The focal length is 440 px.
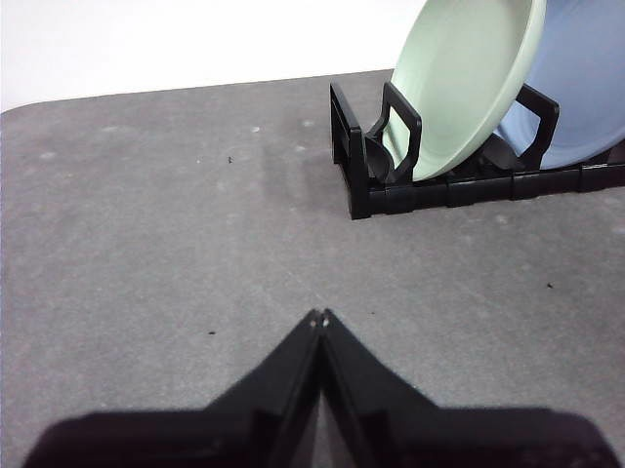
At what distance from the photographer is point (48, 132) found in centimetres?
55.9

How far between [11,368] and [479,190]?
349 millimetres

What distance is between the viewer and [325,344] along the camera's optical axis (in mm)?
106

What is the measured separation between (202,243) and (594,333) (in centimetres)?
26.8

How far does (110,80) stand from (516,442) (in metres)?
0.736

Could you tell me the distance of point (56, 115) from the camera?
606 millimetres

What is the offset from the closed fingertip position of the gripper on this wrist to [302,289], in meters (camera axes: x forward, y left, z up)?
(0.164, 0.012, -0.010)

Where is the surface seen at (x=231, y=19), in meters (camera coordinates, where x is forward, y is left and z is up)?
(0.639, 0.126, 0.309)

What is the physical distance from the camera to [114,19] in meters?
0.616

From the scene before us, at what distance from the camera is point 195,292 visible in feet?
0.982

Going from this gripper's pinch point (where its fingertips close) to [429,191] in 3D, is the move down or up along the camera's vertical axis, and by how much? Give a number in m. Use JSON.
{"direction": "up", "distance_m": 0.062}

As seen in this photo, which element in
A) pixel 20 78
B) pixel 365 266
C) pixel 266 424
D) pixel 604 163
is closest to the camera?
pixel 266 424

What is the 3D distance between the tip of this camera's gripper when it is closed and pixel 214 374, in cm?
13.6

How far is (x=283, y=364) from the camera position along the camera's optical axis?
0.310ft

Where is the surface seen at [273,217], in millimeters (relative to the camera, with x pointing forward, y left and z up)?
(371, 39, 14)

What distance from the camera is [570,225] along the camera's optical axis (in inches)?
13.31

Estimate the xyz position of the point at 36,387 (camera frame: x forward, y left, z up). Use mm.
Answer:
(244, 156, -84)

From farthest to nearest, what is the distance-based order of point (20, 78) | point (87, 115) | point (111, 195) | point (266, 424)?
1. point (20, 78)
2. point (87, 115)
3. point (111, 195)
4. point (266, 424)

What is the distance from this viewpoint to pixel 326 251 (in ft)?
1.080

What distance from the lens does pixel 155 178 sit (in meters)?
0.439

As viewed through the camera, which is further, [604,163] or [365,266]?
[604,163]

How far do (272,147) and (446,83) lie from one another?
0.626 ft

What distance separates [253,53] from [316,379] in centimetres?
64.2

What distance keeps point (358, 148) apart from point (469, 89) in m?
0.108

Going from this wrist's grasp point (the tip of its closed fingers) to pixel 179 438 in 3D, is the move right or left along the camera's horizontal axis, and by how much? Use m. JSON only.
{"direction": "left", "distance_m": 0.016}

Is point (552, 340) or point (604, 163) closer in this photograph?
point (552, 340)
